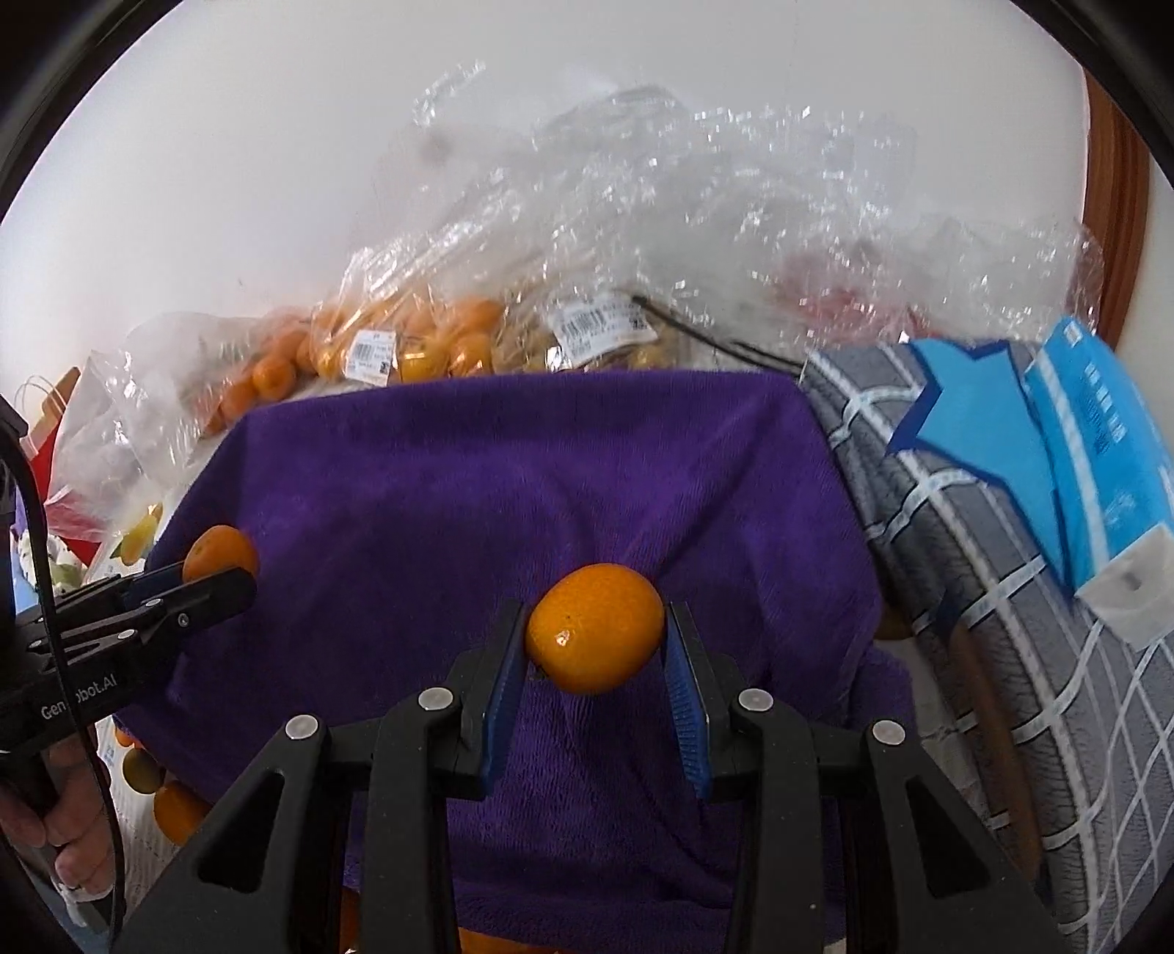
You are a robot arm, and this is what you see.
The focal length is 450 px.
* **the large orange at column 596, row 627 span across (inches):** 1.3
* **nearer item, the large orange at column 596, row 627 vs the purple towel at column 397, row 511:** large orange
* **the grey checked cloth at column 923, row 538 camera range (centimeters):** 12.1
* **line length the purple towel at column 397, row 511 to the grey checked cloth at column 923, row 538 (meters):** 0.217
